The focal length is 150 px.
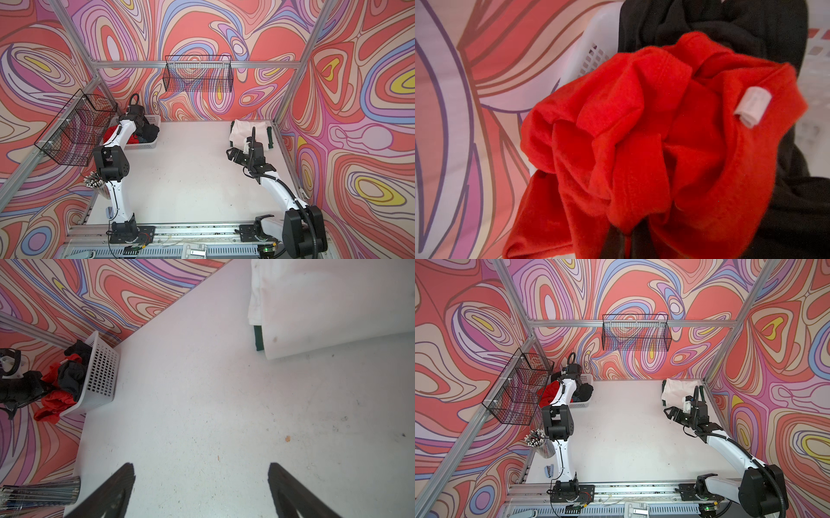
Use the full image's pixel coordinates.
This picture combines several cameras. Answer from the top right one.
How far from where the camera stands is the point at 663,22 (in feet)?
0.453

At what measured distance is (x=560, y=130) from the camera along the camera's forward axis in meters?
0.120

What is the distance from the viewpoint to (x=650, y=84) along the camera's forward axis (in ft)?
0.297

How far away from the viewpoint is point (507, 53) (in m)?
0.171

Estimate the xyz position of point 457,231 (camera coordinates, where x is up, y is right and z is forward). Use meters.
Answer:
(-0.140, -0.239, 0.209)

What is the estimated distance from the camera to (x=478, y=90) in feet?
0.545

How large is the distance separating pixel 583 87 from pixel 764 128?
0.389 feet

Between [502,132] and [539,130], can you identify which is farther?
[502,132]

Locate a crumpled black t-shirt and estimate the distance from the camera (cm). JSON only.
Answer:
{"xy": [729, 22], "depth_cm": 12.1}

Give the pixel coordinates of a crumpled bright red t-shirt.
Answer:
(639, 134)

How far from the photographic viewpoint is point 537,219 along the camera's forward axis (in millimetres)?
127

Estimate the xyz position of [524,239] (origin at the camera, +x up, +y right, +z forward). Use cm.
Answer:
(-8.5, -8.1, 11.7)

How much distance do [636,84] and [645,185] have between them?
5.3 centimetres

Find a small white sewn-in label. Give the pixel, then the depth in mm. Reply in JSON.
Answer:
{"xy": [752, 106], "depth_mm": 70}

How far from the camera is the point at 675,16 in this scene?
0.130 metres

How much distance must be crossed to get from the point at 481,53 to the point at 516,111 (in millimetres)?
71

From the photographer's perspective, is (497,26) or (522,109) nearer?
(497,26)

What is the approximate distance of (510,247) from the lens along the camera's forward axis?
0.390 feet

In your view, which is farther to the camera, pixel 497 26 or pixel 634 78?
pixel 497 26

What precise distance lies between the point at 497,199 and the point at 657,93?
295 millimetres
